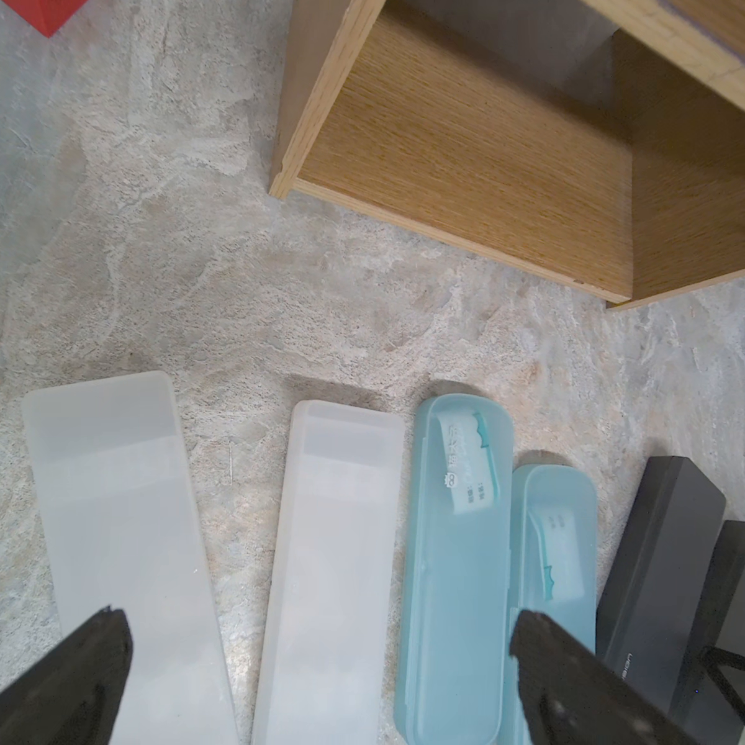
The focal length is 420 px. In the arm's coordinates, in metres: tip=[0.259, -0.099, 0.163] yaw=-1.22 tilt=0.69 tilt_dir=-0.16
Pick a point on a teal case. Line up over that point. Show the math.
Teal case: at (457, 554)
Where the gripper would land: (221, 517)
Error right in the image ≈ 0.151 m
Error up in the image ≈ -0.031 m
Image right, in the arm's axes = (cos(yaw), sin(yaw)) = (cos(-1.22), sin(-1.22)) = (0.344, -0.939)
Image up, in the arm's axes = (-sin(yaw), cos(yaw)) = (0.939, 0.344)
Move = error right × image right + error up × image up = 0.151 × (0.344, -0.939) + (-0.031) × (0.939, 0.344) = (0.023, -0.152) m
New position = tip + move = (0.259, -0.099) + (0.023, -0.152) = (0.282, -0.251) m
Distance to move = √(0.023² + (-0.152)²) = 0.154 m
Lined up before moving (within 0.02 m)? 0.154 ≥ 0.02, so no
